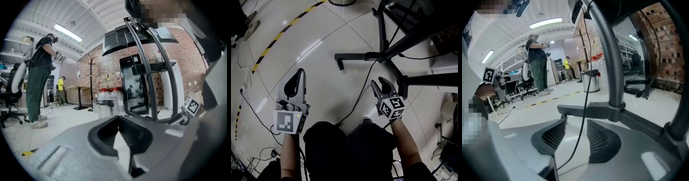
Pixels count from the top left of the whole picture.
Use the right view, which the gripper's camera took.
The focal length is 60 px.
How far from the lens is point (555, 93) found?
109.8cm

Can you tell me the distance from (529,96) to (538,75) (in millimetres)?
843

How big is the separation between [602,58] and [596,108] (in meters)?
0.71

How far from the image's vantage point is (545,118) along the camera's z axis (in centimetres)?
39.4

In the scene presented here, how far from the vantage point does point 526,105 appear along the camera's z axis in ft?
2.60

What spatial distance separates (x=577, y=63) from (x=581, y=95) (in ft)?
5.10

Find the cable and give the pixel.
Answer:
(587, 93)

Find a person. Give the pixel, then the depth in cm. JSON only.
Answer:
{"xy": [537, 64], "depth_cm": 100.2}

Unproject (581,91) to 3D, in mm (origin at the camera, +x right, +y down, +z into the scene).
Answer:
(87, 6, 906)

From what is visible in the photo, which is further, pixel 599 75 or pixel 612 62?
pixel 599 75

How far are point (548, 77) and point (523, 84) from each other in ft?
7.58

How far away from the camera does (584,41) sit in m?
1.57

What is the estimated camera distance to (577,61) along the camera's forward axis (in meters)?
1.73

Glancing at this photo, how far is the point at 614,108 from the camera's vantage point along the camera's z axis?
165 mm

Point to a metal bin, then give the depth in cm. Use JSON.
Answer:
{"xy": [592, 81], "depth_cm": 68.3}

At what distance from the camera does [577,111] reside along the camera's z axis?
0.24 m

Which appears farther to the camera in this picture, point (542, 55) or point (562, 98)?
point (542, 55)

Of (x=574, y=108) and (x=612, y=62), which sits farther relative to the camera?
(x=574, y=108)

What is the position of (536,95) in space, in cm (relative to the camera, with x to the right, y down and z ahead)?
(-104.9, 13.7, 137.1)

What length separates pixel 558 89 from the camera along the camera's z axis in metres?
1.52
